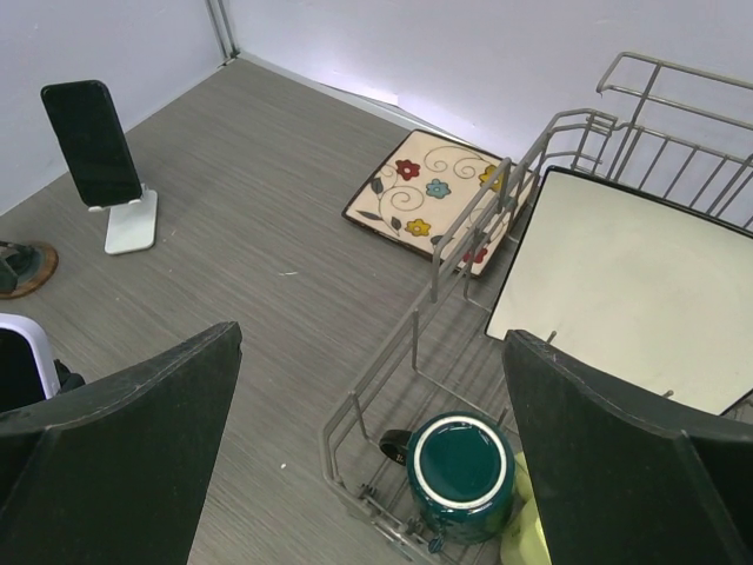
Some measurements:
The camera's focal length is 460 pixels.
To slide the slim rectangular phone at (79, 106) away from the centre of the photo, which side of it should you push on, left or right?
1) right 2) left
1)
Scanning this image right to left, as in Arabic, would you reach the slim rectangular phone before or after the centre?
1) after 2) before
1)
